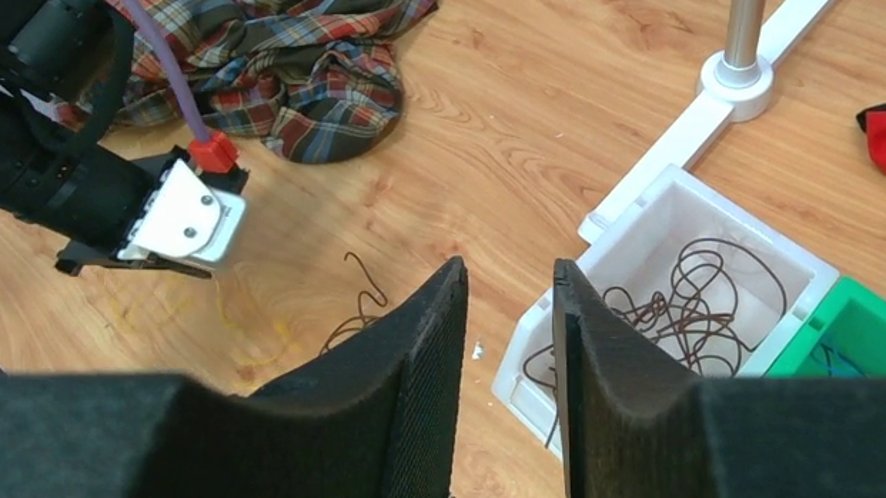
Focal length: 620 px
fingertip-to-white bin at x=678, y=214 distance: 27.2cm
